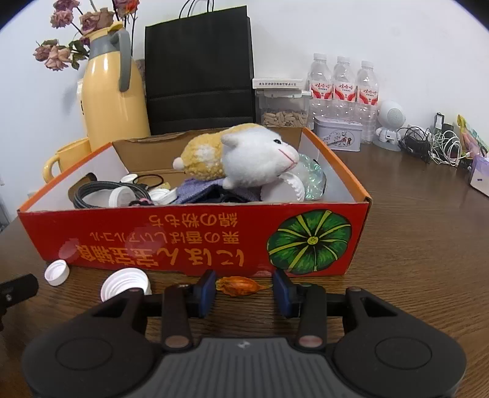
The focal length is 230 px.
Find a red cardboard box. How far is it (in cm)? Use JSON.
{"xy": [183, 235], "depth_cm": 14.8}
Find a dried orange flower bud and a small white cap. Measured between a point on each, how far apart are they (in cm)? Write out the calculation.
Dried orange flower bud: pixel (240, 286), depth: about 15.5 cm
Small white cap: pixel (57, 272), depth: about 16.4 cm
Difference across the image: about 18.3 cm
Depth difference = 16.4 - 15.5 = 0.9 cm
Total distance = sqrt(difference across the image^2 + depth difference^2) = sqrt(18.3^2 + 0.9^2) = 18.3 cm
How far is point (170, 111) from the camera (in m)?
0.469
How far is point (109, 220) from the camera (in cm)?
14.3
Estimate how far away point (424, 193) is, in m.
0.295
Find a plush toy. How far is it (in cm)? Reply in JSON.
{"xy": [244, 162], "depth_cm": 16.6}
